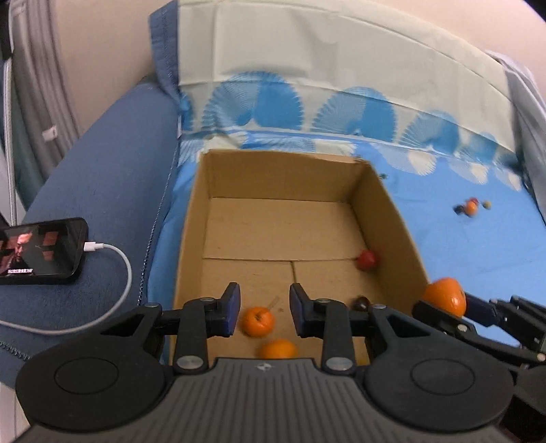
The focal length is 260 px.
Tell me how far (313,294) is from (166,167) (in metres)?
0.36

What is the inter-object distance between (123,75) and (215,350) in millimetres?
880

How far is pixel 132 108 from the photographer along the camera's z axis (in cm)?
45.3

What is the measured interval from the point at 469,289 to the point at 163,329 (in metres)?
0.55

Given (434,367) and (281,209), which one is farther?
(281,209)

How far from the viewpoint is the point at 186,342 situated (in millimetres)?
69

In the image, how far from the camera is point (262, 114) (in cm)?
62.0

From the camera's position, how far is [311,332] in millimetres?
100

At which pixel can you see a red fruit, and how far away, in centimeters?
[368, 260], 37.3 centimeters

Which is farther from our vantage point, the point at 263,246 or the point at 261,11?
the point at 261,11

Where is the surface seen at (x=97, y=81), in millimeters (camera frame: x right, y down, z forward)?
(-606, -521, 640)

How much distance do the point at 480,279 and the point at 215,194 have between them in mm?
594

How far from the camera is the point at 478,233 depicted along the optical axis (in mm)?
489

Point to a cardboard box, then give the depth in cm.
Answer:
[392,218], 34.4 cm

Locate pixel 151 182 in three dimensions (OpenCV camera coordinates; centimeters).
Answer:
(-19.2, -7.5, 38.7)

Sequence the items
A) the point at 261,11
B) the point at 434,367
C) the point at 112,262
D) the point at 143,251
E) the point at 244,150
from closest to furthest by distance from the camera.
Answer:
1. the point at 434,367
2. the point at 112,262
3. the point at 143,251
4. the point at 244,150
5. the point at 261,11

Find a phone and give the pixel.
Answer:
[41,252]

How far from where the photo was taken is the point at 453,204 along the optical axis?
0.55 metres

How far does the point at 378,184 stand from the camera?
38.2 cm

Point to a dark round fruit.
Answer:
[362, 302]

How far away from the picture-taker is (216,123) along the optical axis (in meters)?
0.61

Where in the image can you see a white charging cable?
[129, 273]
